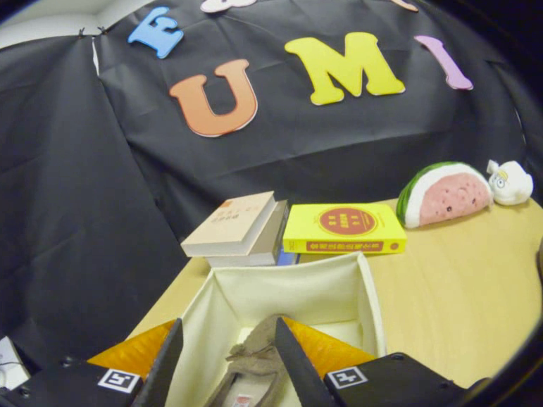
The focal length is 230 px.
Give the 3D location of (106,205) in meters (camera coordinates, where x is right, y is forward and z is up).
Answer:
(-0.638, 0.719, 0.001)

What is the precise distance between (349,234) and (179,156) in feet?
2.301

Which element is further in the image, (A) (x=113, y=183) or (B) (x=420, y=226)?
(A) (x=113, y=183)

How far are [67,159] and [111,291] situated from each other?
64.2 cm

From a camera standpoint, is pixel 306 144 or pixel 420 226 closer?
pixel 420 226

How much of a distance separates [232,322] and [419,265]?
36.5 centimetres

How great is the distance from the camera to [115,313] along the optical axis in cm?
66.5

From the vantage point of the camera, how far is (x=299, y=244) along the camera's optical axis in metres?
0.480

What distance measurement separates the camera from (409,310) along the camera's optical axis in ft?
0.877

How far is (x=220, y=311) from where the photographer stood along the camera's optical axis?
0.877ft

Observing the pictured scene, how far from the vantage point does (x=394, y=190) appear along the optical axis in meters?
0.753

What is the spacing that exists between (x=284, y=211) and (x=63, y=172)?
816mm

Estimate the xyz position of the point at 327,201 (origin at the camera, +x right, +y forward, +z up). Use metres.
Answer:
(0.207, 0.816, 0.013)

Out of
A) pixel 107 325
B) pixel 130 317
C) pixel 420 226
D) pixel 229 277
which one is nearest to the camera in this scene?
pixel 229 277

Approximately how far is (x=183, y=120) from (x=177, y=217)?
485mm

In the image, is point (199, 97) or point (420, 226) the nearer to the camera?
point (420, 226)

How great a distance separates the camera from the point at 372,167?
74.1cm

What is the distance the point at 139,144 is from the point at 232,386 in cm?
96.9

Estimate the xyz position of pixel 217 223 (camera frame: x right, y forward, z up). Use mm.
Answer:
(-140, 575, -59)

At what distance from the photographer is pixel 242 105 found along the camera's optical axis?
0.745m

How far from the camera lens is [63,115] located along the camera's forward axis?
1.778 ft

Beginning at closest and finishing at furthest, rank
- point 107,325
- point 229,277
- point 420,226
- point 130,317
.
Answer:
1. point 229,277
2. point 420,226
3. point 107,325
4. point 130,317

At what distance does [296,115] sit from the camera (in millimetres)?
728
